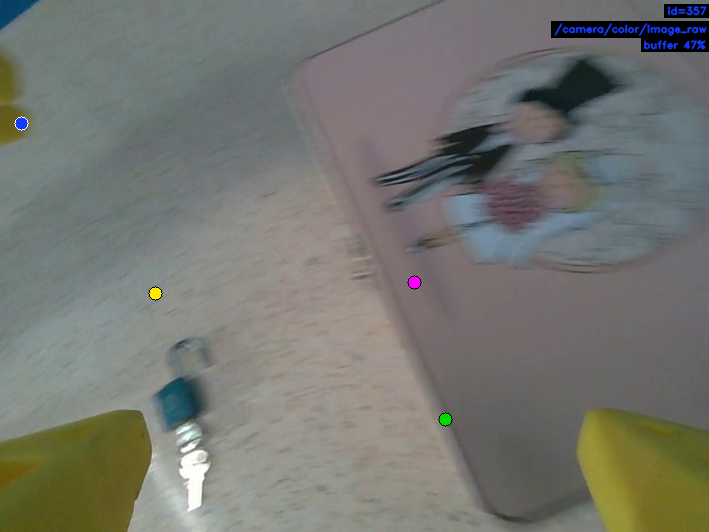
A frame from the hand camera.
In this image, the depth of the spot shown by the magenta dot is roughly 7 in.
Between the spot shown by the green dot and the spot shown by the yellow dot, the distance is 9 in.
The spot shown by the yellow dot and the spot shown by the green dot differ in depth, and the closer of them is the spot shown by the green dot.
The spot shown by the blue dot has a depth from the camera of 9 in.
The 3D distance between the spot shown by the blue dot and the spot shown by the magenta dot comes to 9 in.
